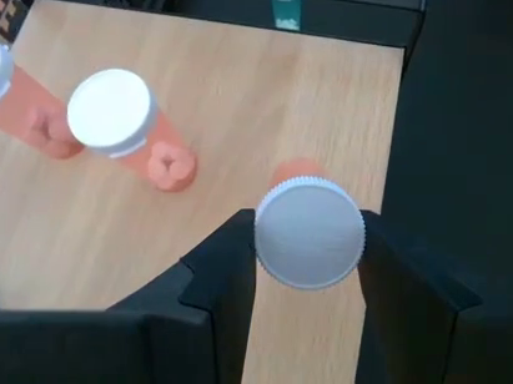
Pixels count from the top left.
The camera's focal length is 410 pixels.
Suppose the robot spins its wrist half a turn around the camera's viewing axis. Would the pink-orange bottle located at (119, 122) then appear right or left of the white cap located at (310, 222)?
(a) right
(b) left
a

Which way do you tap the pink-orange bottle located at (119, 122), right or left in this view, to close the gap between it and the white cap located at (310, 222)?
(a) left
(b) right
b

